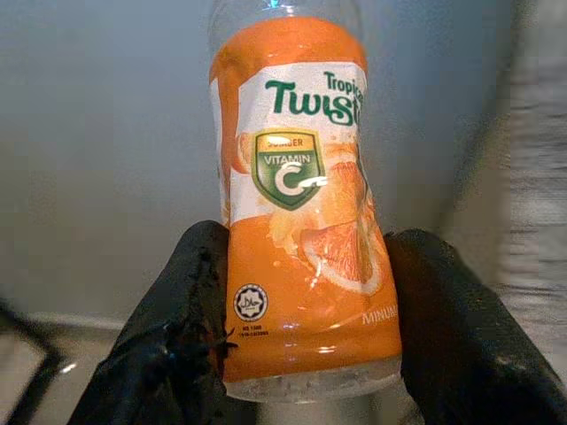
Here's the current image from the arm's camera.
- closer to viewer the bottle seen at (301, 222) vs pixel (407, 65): The bottle seen at (301, 222)
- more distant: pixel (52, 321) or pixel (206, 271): Pixel (52, 321)
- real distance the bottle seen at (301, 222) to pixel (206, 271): 2 centimetres
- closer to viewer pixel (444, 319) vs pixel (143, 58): Pixel (444, 319)
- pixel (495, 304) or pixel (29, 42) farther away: Pixel (29, 42)
